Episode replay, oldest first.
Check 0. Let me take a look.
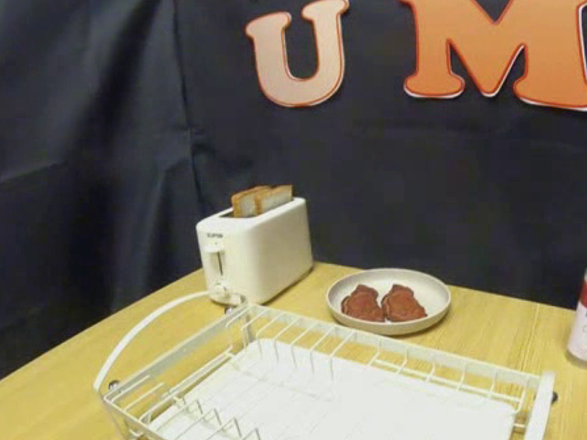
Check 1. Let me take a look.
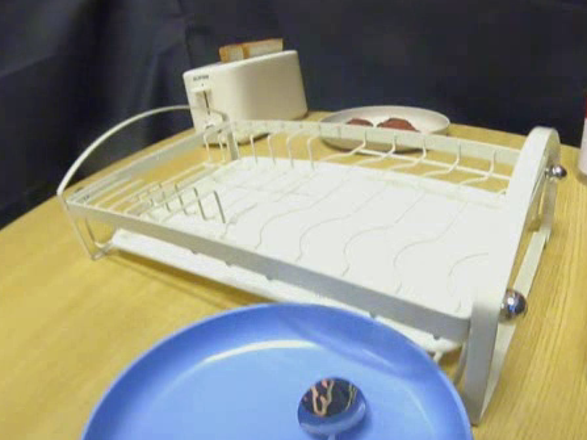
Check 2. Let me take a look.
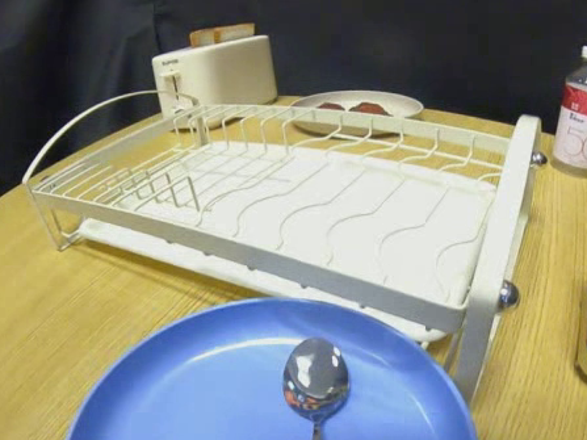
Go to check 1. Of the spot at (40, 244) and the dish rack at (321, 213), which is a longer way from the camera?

The farther one is the spot at (40, 244).

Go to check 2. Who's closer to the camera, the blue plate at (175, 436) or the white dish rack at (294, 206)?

The blue plate is in front.

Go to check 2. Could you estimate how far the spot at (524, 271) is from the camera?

It's about 29.1 cm away.

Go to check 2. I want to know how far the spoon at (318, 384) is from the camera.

18.2 cm.

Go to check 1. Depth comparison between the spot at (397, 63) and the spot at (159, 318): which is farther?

The spot at (397, 63), it's more distant.

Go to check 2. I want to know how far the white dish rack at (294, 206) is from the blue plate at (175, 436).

Looks like 24.8 cm.

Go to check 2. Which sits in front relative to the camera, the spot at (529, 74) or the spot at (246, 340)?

It's the spot at (246, 340).

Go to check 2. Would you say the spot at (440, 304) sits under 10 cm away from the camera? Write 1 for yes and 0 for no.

0

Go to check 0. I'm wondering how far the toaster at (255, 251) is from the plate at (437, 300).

My estimate is 29.2 cm.

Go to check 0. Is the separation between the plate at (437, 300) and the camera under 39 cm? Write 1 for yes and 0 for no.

0

